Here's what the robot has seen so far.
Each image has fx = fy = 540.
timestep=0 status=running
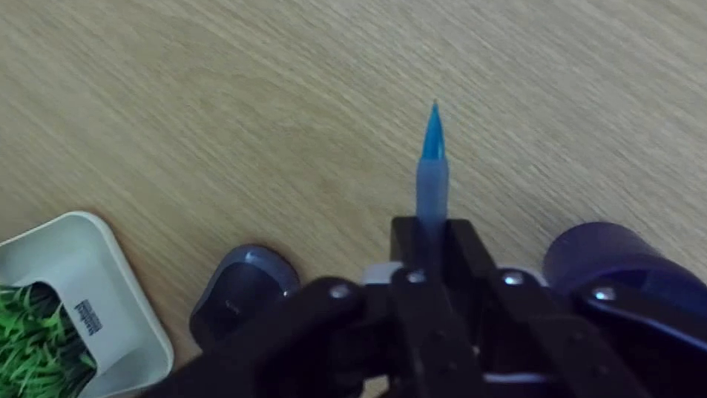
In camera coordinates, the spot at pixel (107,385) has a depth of 430mm.
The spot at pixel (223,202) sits 352mm from the camera.
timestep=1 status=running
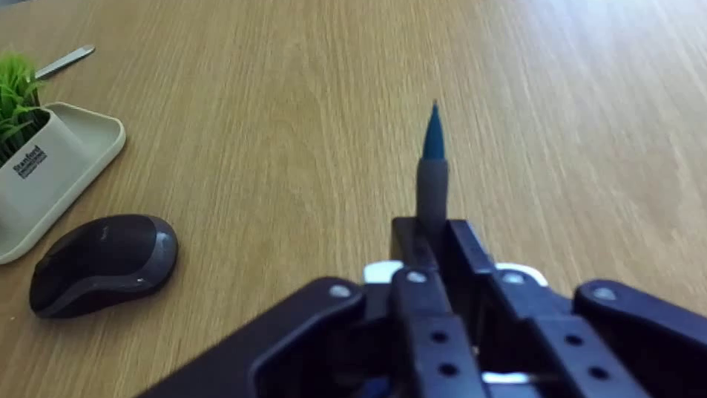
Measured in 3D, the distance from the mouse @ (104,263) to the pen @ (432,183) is 234mm.
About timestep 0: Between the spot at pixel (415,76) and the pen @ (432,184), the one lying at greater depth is the spot at pixel (415,76).
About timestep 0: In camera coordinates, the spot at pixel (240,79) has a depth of 323mm.
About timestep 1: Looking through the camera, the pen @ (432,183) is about 156mm away.
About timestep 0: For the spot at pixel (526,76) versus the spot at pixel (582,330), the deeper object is the spot at pixel (526,76).
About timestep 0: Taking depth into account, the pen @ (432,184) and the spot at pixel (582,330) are 66mm apart.
